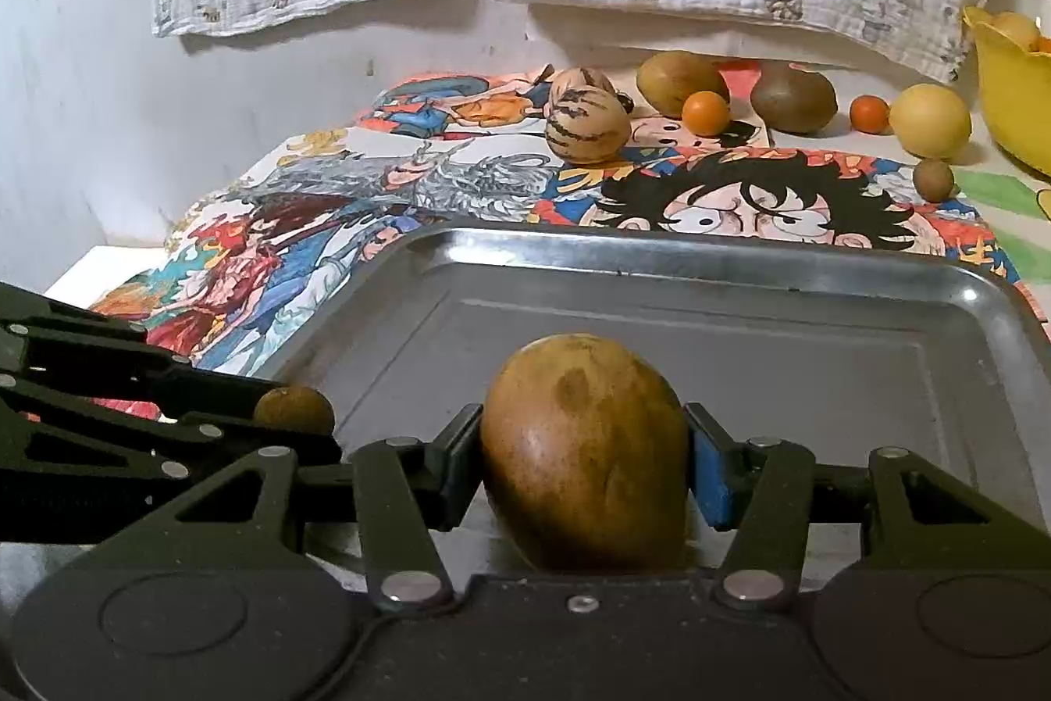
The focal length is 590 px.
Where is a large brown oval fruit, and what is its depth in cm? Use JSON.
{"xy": [583, 430], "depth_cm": 10.6}
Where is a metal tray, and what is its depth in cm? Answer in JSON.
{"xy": [835, 350], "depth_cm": 21.6}
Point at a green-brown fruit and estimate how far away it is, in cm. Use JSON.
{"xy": [792, 99], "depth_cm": 39.7}
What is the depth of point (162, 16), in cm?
59.2
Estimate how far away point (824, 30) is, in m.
0.44
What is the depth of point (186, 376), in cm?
16.2
